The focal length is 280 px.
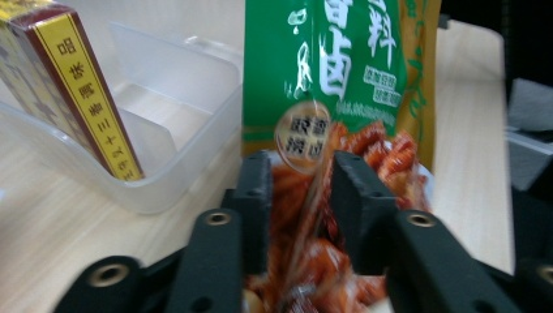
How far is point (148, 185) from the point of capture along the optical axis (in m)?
0.16

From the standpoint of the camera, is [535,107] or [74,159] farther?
[535,107]

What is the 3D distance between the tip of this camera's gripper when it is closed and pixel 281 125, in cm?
2.2

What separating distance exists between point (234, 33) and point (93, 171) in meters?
0.27

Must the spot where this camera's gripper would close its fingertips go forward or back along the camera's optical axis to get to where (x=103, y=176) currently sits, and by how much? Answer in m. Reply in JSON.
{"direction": "forward", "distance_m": 0.035}

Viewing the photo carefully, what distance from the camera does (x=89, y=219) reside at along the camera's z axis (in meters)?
0.19

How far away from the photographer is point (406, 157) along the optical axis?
0.471 feet

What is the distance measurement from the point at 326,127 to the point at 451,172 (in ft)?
0.58

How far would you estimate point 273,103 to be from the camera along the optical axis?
0.386 ft

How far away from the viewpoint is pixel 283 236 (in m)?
0.11

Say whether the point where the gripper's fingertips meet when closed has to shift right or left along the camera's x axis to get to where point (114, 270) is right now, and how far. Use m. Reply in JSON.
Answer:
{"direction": "left", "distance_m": 0.043}

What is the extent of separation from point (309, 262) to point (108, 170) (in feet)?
0.46

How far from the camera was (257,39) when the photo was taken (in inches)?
4.47

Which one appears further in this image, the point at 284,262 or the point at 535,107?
the point at 535,107

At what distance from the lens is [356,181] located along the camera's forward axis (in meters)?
0.08

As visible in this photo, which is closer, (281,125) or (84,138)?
(281,125)

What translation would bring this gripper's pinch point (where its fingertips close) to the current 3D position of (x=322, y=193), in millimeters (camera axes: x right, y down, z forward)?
(9, 8, 2)

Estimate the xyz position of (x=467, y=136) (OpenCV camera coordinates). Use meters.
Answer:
(0.182, -0.020, 0.268)

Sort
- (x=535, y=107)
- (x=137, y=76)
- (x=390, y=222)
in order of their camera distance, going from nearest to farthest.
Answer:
(x=390, y=222) < (x=137, y=76) < (x=535, y=107)

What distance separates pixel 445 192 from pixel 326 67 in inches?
6.80

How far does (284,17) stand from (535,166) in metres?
1.33

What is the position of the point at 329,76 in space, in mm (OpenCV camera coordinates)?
(22, -33, 117)

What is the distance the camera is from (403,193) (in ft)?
0.45

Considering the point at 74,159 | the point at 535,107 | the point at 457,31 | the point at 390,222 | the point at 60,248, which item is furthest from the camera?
the point at 535,107

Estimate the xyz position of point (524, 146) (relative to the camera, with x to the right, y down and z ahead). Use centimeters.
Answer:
(96.4, -3.9, 109.0)

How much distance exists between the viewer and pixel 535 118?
1196 mm
